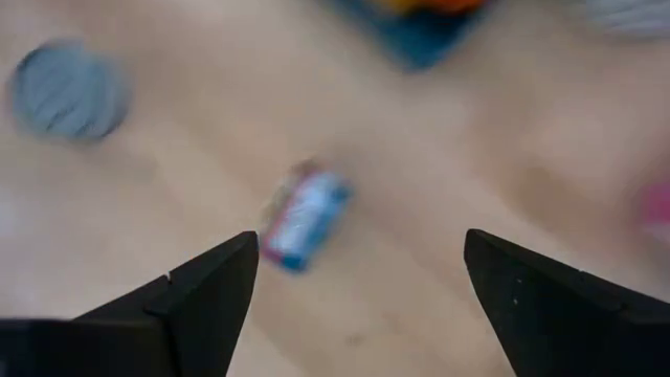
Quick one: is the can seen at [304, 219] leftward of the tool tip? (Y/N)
Y.
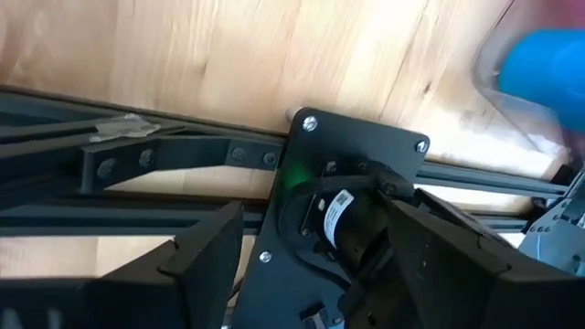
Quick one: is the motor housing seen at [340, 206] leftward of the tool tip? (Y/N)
N.
